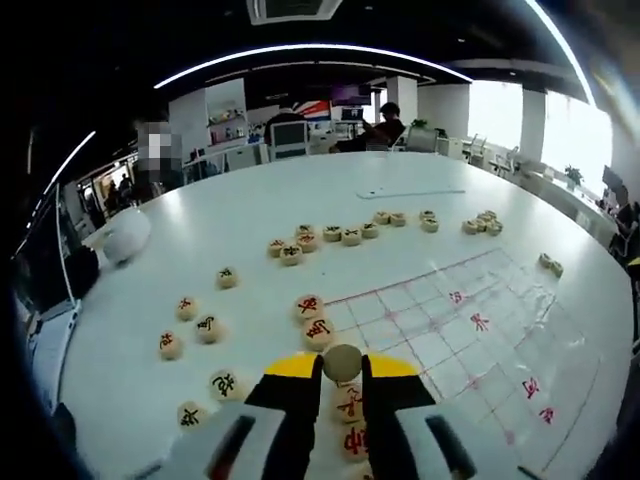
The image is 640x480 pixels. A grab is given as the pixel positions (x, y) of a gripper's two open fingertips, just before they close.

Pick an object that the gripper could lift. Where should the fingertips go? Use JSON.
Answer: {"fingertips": [[287, 331], [340, 315]]}

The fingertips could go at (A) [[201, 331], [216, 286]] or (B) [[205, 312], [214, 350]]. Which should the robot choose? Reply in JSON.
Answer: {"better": "B", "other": "finger_hits_object"}

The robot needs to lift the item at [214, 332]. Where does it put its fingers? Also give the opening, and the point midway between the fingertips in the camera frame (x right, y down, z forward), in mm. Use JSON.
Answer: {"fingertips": [[192, 344], [227, 315]], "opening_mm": 47, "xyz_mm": [-118, 65, 164]}

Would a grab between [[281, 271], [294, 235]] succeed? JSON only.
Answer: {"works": false, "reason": "finger_hits_object"}

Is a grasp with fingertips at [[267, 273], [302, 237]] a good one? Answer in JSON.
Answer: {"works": false, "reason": "finger_hits_object"}

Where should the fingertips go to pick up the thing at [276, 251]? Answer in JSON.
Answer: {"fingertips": [[281, 234], [322, 257]]}

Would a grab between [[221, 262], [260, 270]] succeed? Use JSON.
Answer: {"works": false, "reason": "misses"}

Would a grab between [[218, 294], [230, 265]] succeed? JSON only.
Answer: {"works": true}

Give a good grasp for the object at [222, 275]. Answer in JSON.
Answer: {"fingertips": [[211, 287], [244, 270]]}

